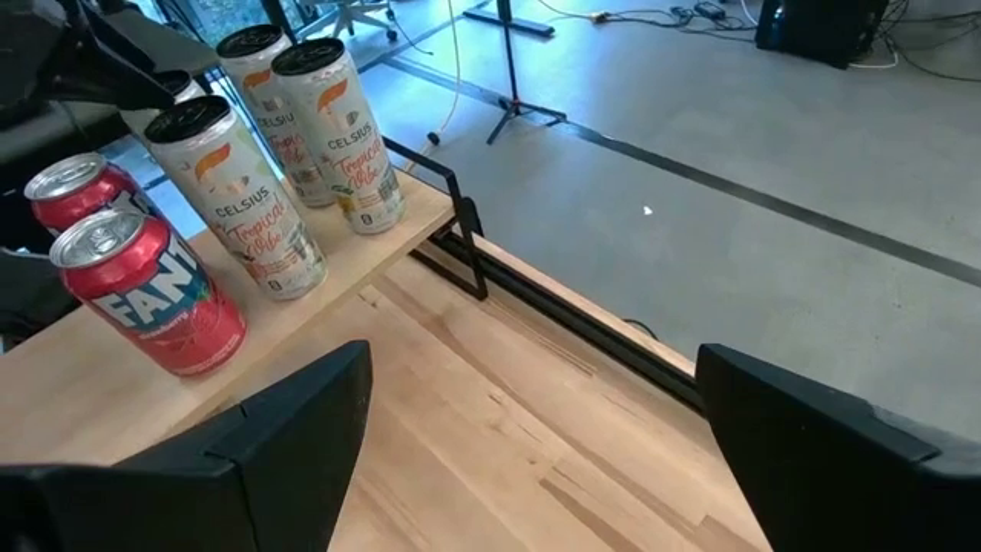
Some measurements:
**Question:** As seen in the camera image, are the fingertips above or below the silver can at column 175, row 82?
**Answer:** below

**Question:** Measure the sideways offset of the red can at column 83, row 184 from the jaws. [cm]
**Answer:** left 30.7 cm

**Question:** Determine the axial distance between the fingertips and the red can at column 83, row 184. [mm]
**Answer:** 252 mm

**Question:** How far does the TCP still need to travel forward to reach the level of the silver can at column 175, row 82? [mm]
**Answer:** 287 mm

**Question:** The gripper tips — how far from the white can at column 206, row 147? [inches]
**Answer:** 11.5 in

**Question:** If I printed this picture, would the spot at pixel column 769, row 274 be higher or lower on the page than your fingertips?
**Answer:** higher

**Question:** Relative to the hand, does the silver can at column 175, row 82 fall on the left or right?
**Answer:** left

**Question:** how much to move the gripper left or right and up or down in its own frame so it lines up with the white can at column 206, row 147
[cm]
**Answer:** left 19.3 cm and up 2.3 cm

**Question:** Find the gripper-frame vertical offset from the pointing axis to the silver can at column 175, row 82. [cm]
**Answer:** up 6.2 cm

